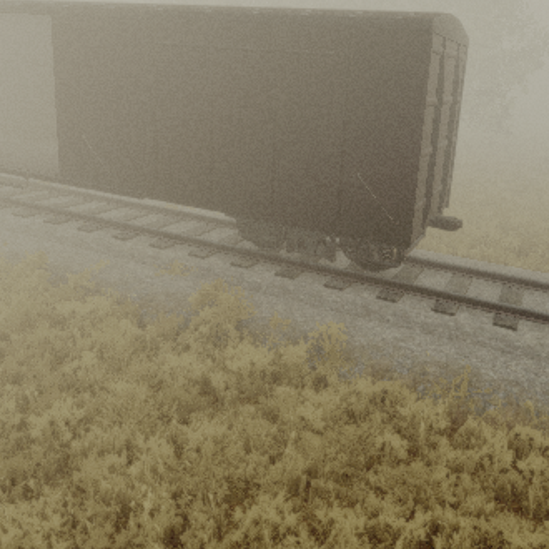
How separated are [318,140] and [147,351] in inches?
170

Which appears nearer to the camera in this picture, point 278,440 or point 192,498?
point 192,498

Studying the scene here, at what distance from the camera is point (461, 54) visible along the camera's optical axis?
32.3ft

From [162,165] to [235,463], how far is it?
6403mm

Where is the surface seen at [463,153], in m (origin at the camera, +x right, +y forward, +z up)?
(11.23, 29.74, 7.16)

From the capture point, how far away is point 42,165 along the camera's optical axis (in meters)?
13.3

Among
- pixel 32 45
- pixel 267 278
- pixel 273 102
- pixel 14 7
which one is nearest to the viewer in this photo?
pixel 273 102

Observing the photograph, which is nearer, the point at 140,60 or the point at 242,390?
the point at 242,390

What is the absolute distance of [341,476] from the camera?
254 inches

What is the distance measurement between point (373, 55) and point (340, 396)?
5.22 meters

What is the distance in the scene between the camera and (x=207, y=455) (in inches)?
237

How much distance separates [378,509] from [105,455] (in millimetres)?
2935

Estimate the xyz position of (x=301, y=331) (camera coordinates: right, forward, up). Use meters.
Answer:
(0.50, 8.92, -0.89)

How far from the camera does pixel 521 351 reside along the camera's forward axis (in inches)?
321

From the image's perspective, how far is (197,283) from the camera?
1051 centimetres

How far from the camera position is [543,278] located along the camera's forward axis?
36.7ft

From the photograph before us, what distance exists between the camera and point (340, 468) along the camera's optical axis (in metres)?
6.28

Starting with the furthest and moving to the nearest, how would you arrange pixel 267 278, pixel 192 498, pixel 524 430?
pixel 267 278
pixel 524 430
pixel 192 498

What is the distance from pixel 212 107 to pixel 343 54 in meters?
2.77

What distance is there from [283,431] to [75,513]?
2.41 meters

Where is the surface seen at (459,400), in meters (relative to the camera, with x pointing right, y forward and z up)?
(2.54, 7.23, -1.67)

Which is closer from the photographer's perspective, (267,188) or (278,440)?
(278,440)

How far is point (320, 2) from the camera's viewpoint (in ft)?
97.7
